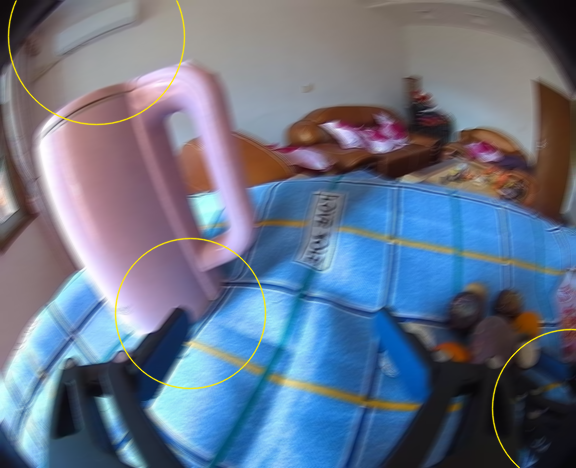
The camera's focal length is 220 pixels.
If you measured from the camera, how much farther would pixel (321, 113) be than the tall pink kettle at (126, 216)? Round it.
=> Pixel (321, 113) is farther by 1.97 meters.
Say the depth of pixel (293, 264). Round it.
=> Roughly 0.22 meters from the viewpoint.
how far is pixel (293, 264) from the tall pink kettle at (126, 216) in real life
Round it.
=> Estimated: 0.16 meters.
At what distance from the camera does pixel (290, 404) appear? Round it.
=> Maybe 0.12 meters.
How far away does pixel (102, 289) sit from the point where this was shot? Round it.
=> I'd estimate 0.14 meters.
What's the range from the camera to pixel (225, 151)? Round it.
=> Roughly 0.13 meters.
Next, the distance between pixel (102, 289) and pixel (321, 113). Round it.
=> I get 2.54 meters.
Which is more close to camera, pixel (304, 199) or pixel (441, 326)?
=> That's pixel (441, 326).
